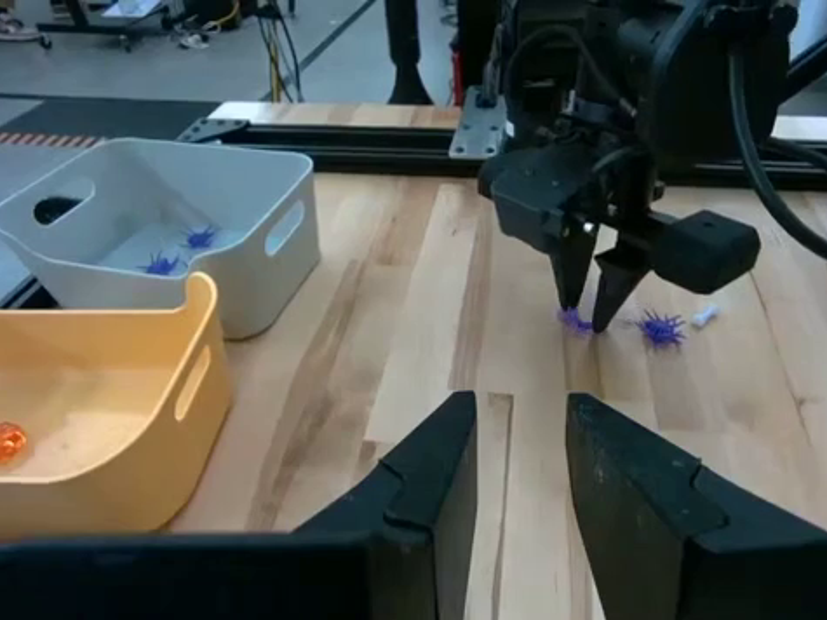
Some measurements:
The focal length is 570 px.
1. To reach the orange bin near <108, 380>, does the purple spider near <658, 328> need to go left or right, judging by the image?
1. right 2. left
2. left
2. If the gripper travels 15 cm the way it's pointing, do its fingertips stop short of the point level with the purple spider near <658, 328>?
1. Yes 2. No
1. Yes
